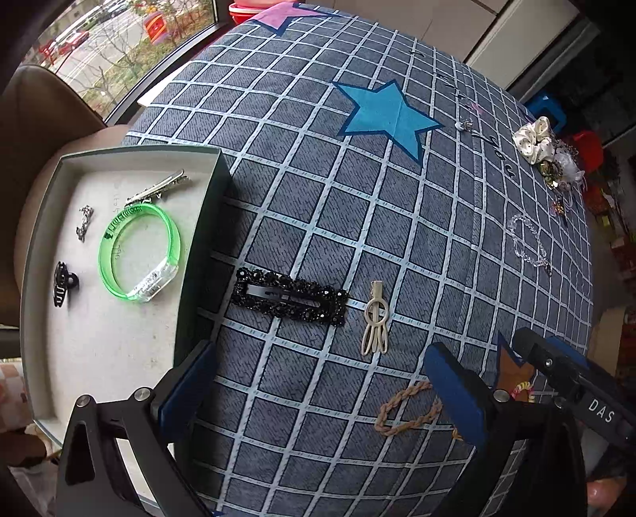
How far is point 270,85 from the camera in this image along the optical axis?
203mm

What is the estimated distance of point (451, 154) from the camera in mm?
221

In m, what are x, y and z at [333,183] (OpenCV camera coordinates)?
(0.010, -0.072, 0.192)

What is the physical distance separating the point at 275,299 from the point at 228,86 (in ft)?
0.76

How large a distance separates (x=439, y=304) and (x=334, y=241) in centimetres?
10.3

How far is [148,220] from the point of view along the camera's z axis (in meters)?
0.16

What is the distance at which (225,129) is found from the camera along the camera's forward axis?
0.19m

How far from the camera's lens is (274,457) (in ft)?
0.50

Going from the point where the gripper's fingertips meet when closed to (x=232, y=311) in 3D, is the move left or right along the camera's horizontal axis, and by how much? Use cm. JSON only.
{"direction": "left", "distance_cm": 6.3}

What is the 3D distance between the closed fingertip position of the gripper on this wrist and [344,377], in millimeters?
62

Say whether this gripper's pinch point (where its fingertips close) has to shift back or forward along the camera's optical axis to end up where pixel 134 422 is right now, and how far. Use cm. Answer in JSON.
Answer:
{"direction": "back", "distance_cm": 8.3}

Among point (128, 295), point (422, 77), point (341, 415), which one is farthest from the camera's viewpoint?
point (422, 77)

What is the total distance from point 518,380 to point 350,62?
436 mm

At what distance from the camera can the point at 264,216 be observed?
0.588 feet

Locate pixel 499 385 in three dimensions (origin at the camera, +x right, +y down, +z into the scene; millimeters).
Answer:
(188, 120, 188)

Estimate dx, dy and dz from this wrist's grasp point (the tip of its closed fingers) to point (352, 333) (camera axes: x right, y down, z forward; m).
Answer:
(0.024, 0.011, 0.046)

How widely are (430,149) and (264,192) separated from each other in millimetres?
175

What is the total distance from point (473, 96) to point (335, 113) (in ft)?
0.86

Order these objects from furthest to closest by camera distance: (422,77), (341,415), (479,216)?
(422,77) > (479,216) > (341,415)

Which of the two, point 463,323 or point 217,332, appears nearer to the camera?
point 217,332

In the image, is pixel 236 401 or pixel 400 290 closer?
pixel 236 401

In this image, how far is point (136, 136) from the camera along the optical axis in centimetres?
17.1

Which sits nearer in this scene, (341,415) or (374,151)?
(341,415)

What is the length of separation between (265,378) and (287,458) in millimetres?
74

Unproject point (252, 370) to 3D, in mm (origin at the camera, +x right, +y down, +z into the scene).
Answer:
(-49, 70, 162)

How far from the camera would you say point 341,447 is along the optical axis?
160 millimetres

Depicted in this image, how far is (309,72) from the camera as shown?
0.21 metres
